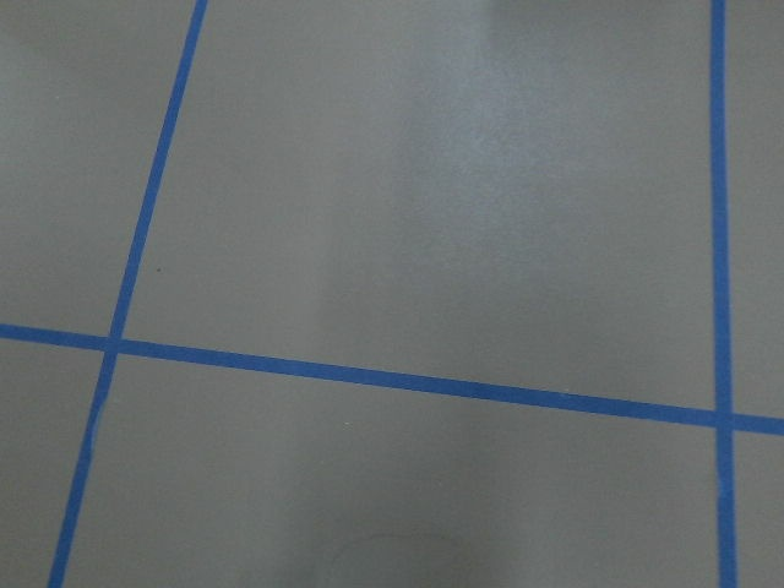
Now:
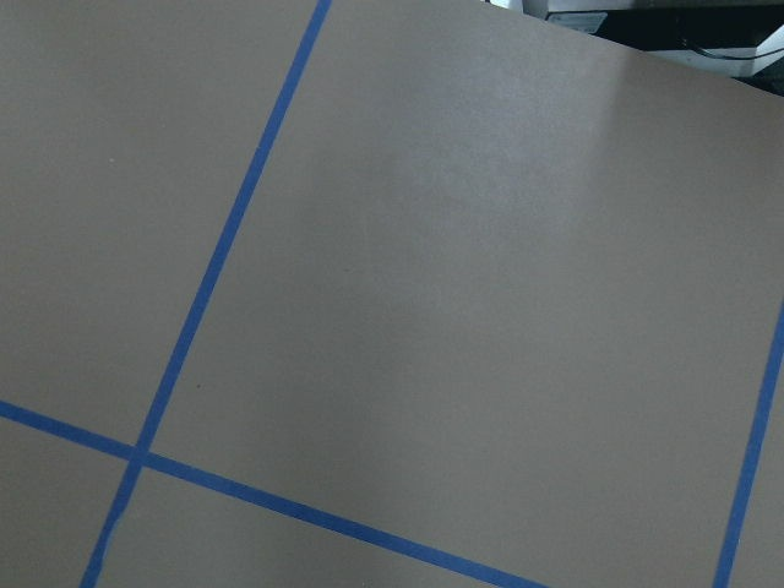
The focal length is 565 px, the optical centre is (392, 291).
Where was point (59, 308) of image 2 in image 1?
[27, 232]
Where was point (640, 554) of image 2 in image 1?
[622, 335]
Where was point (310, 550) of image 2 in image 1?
[285, 398]
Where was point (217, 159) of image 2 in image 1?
[148, 76]
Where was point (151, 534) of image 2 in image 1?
[132, 414]
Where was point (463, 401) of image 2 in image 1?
[410, 228]
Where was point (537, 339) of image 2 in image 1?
[470, 157]
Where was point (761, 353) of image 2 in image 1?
[702, 117]
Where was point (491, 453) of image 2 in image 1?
[447, 271]
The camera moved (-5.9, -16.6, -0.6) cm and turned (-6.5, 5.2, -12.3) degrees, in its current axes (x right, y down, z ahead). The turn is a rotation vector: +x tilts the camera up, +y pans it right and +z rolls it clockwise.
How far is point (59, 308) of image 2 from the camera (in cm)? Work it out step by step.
In image 1: (27, 232)
Lens distortion: small
Corrected for the turn = (27, 232) rotated by (6.5, -5.2, 12.3) degrees = (-31, 70)
Parallax in y = 70 − 308 = -238 px
Pixels from centre = 70 − 291 = -221 px
Depth = (focal length × move down − pixels from centre × move ahead) ÷ parallax = (565 × (-16.6) − (-221) × (-0.6)) ÷ (-238) = (-9379 − 132.6) ÷ (-238) = -9511.6 ÷ (-238) = 40.0 cm
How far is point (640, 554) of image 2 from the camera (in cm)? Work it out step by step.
In image 1: (622, 335)
Lens distortion: small
Corrected for the turn = (622, 335) rotated by (6.5, -5.2, 12.3) degrees = (556, 312)
Parallax in y = 312 − 554 = -242 px
Pixels from centre = 312 − 291 = 21 px
Depth = (focal length × move down − pixels from centre × move ahead) ÷ parallax = (565 × (-16.6) − 21 × (-0.6)) ÷ (-242) = (-9379 − (-12.6)) ÷ (-242) = -9366.4 ÷ (-242) = 38.7 cm
